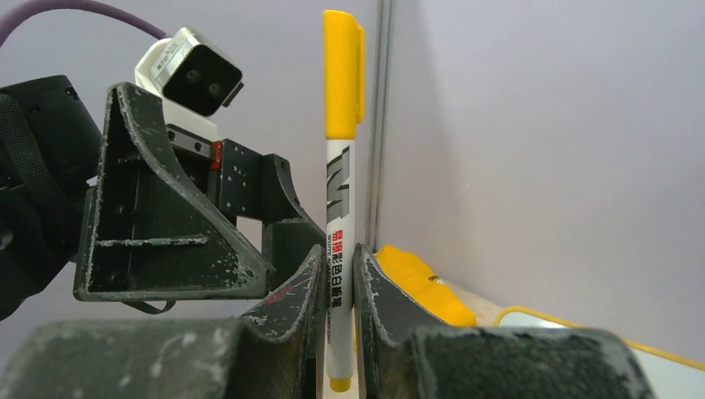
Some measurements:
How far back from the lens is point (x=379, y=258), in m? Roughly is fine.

0.86 m or so.

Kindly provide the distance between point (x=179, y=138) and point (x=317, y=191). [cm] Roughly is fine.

approx 67 cm

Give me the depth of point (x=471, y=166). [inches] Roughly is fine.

Somewhere near 32 in.

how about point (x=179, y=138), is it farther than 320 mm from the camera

No

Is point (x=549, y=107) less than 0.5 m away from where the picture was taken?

No

